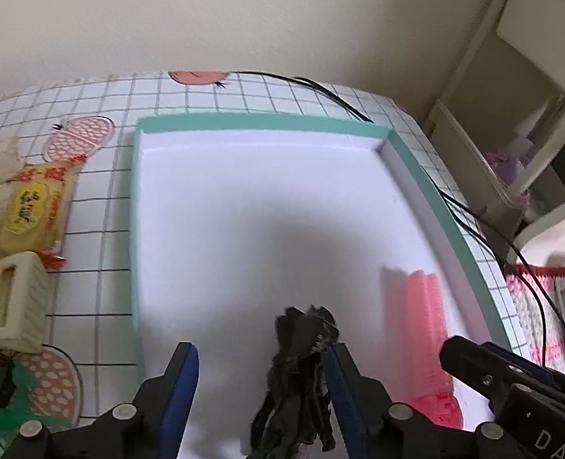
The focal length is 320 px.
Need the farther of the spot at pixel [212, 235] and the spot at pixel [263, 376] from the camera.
spot at pixel [212, 235]
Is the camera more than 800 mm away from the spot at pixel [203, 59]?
No
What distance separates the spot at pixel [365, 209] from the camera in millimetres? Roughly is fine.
252
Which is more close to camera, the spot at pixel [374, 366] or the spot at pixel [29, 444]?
spot at pixel [29, 444]
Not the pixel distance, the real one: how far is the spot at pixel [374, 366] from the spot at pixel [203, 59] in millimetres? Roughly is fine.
381
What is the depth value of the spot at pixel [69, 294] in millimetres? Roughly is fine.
157
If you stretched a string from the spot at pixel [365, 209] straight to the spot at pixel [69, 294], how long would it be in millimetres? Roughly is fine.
219
